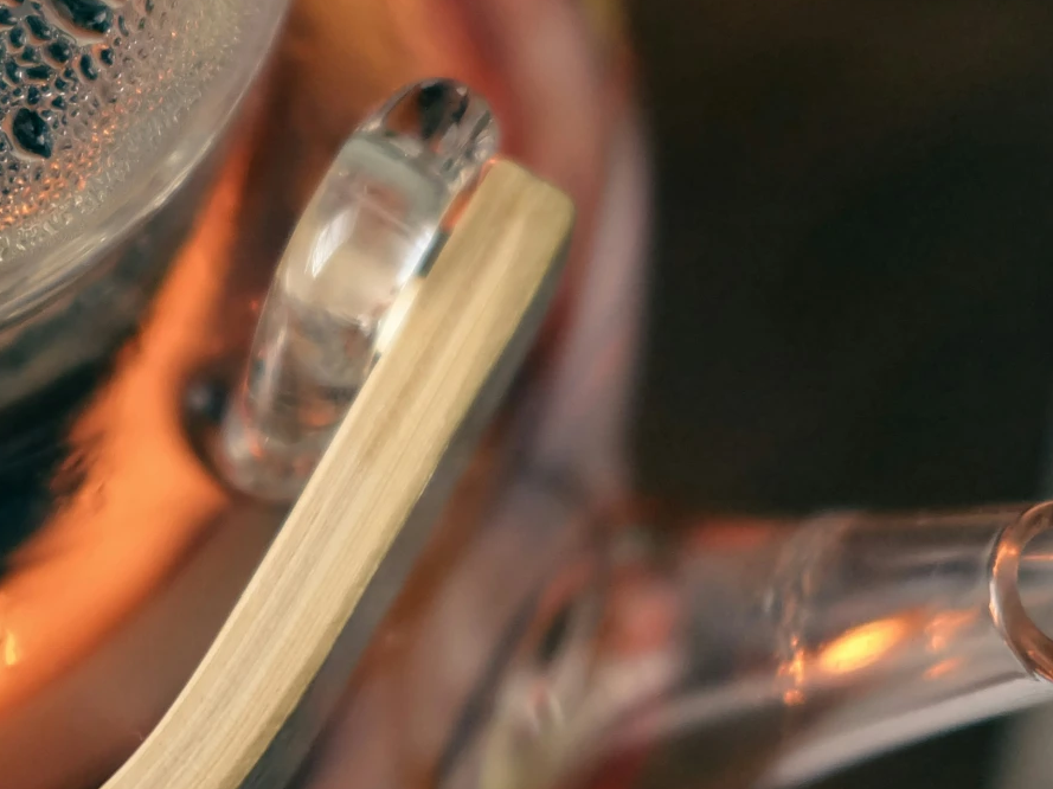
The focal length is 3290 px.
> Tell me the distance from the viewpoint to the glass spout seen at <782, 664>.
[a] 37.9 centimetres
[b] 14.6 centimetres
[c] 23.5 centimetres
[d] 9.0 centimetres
[c] 23.5 centimetres
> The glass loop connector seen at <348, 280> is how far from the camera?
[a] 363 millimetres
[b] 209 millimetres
[b] 209 millimetres
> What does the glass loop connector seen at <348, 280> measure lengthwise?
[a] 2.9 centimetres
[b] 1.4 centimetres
[a] 2.9 centimetres
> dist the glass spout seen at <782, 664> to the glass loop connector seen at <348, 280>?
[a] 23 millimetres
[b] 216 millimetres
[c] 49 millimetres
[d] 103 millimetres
[c] 49 millimetres
